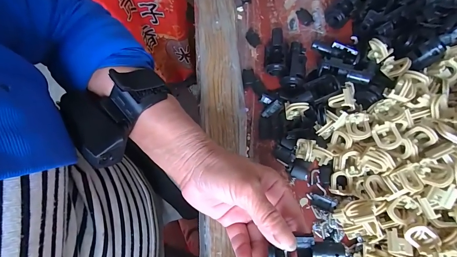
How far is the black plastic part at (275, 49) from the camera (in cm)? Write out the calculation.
Endpoints: (275, 27), (276, 76)
Physical span: about 5.6 cm
Span in pixels = sqrt((276 - 275)^2 + (76 - 27)^2) = 49 px
Focal length: about 260 px
Depth = focal length * physical span / span in pixels = 260 * 5.6 / 49 = 29.7 cm
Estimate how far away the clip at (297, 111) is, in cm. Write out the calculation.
Endpoints: (284, 107), (309, 107)
Physical span: about 2.7 cm
Span in pixels = 309 - 284 = 25 px
Depth = focal length * physical span / span in pixels = 260 * 2.7 / 25 = 28.1 cm
